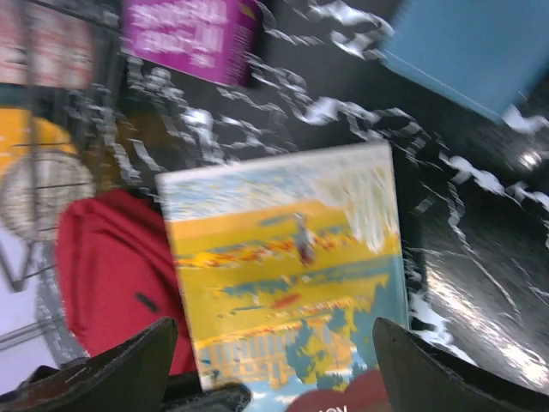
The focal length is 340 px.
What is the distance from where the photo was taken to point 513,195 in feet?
0.568

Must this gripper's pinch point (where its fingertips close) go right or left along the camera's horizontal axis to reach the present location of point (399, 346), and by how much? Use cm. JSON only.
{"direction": "right", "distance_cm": 4.2}

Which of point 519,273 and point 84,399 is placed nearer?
point 84,399

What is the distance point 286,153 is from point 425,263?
125mm

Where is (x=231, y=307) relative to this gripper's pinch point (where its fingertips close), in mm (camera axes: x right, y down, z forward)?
(-24, 35, 37)

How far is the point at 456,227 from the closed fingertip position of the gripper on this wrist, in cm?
11.7

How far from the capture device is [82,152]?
459 mm

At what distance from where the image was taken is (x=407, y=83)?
0.617ft

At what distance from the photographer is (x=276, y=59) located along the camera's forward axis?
0.238 meters

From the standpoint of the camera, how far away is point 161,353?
121 millimetres

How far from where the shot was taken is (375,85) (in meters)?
0.200

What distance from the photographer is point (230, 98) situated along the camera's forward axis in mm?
277

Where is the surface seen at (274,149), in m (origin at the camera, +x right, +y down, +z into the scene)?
(-0.003, -0.047, 0.264)

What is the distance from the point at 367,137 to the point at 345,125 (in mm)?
17

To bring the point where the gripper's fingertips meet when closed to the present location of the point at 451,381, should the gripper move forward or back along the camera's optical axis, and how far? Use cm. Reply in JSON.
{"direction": "back", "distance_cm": 7.3}

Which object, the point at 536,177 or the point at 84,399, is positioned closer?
the point at 84,399

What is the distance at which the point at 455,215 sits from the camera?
0.639 feet

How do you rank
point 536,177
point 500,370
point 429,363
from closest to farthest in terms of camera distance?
point 500,370
point 429,363
point 536,177

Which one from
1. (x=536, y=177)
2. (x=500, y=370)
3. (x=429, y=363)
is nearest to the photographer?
(x=500, y=370)

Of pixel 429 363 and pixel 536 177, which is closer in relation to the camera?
pixel 429 363

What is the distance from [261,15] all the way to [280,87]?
50mm

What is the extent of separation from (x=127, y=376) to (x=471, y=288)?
0.194 m

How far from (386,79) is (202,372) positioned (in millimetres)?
198

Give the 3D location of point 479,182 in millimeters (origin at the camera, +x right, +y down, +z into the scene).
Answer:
(110, -15, 181)

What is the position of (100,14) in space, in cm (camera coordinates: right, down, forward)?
(-18.2, -20.1, 34.2)

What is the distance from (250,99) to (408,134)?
0.127 metres

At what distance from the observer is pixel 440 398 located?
83 mm
